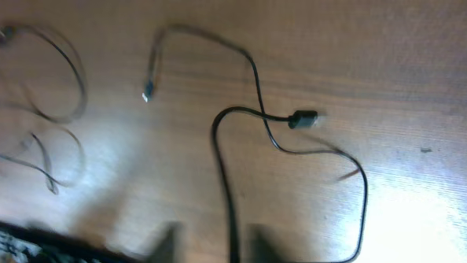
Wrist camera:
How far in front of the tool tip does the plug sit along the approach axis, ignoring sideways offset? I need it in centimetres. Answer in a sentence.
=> Moving straight along its axis, the tool tip reaches the level of the plug after 21.4 cm.
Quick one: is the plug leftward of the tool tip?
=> no
